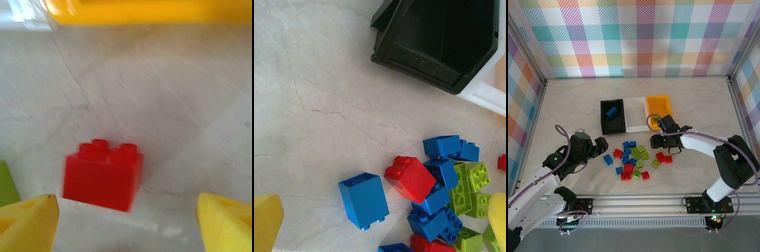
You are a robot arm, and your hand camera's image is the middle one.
Along the approach direction, how far is the black bin @ (439, 47) past the fingertips? (Unit: inches) Round it. Tell me briefly.
Answer:
Approx. 9 inches.
Along the approach direction, how far is the lone blue brick @ (364, 200) past the fingertips? (Unit: inches) Round it. Tell me briefly.
Answer:
Approx. 3 inches.
lateral/vertical alignment correction for the black bin @ (439, 47)
(Unit: inches) Round it. Tell me briefly.
Answer:
Just 3 inches to the right and 2 inches up.
For this frame, decide whether the end effector is aligned with the lone blue brick @ (364, 200) to within 2 inches. (yes/no)
Answer:
No
